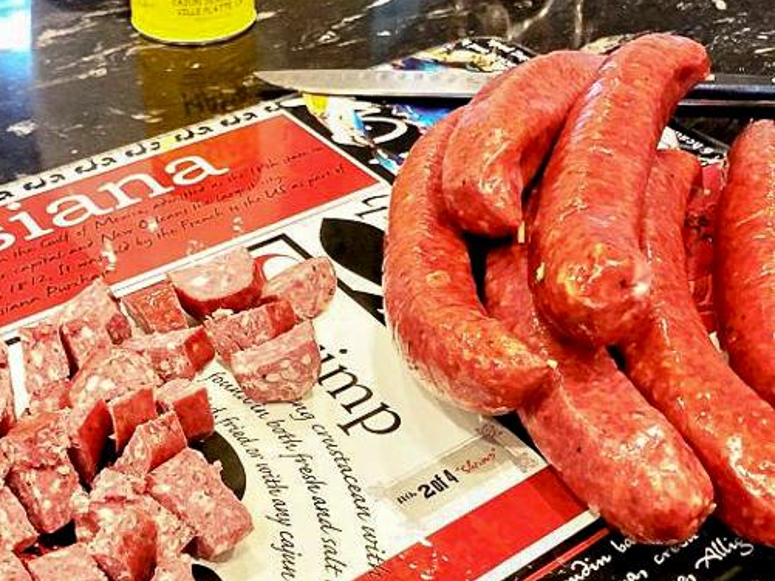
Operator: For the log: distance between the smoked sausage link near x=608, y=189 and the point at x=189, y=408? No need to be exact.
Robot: 171 mm
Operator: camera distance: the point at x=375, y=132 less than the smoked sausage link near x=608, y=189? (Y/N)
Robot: N
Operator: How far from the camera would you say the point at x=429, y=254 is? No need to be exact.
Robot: 572 mm
